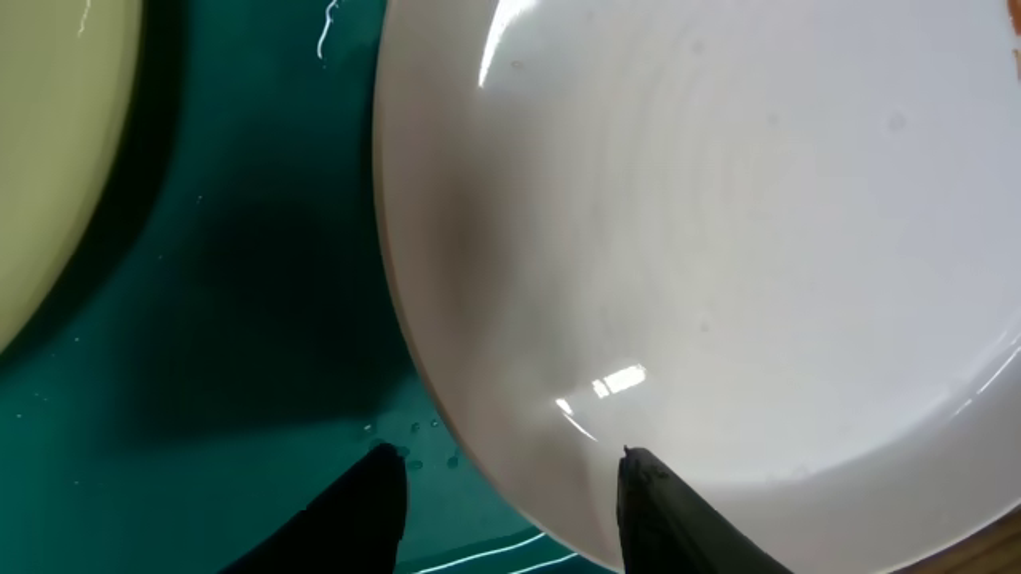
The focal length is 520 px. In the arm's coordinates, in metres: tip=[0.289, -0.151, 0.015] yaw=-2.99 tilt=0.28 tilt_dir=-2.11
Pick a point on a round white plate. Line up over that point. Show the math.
Round white plate: pixel (699, 180)
Where the gripper would land: (498, 442)
Error right in the picture ≈ 0.041 m
Error up in the picture ≈ 0.052 m
Picture right, in the arm's axes = (cos(yaw), sin(yaw)) = (cos(-2.99), sin(-2.99)) = (-0.989, -0.151)
Picture up, in the arm's axes = (-sin(yaw), cos(yaw)) = (0.151, -0.989)
Move = error right × picture right + error up × picture up = 0.041 × (-0.989, -0.151) + 0.052 × (0.151, -0.989) = (-0.033, -0.058) m
Goal = tip + move = (0.289, -0.151) + (-0.033, -0.058) = (0.256, -0.209) m
Length of the move = √((-0.033)² + (-0.058)²) = 0.067 m
Lined up already (within 0.02 m)? 0.067 ≥ 0.02, so no
